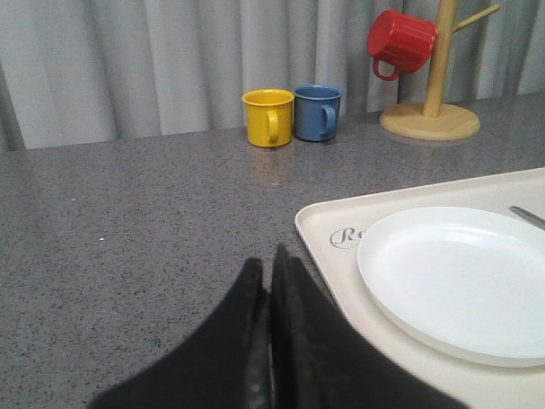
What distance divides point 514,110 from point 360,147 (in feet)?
1.065

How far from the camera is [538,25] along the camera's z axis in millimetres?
765

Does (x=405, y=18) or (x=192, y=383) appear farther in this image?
(x=405, y=18)

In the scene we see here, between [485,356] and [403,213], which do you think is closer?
[485,356]

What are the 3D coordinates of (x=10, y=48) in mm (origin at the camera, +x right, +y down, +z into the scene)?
(-355, -211, 596)

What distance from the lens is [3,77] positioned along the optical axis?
24.86 inches

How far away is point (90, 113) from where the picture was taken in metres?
0.661

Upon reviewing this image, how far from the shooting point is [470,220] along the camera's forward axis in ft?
1.403

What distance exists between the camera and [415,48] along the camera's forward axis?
602 mm

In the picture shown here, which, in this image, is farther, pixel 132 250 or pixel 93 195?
pixel 93 195

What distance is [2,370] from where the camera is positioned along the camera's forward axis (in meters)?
0.312

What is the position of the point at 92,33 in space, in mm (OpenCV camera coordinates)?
(-253, -240, 618)

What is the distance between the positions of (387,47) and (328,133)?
0.143m

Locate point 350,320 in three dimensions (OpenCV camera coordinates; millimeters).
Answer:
(60, 89, 345)

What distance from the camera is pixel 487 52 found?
771 mm

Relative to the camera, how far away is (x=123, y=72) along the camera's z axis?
0.659 meters

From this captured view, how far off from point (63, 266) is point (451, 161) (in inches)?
18.79

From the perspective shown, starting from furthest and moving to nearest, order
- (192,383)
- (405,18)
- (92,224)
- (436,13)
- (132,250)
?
(436,13) → (405,18) → (92,224) → (132,250) → (192,383)

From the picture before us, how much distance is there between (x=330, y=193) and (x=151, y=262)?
22.0 centimetres

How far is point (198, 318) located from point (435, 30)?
0.518m

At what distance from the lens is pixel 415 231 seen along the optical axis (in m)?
0.427

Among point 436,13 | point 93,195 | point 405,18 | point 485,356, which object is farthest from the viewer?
point 436,13

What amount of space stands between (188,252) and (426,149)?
14.93 inches
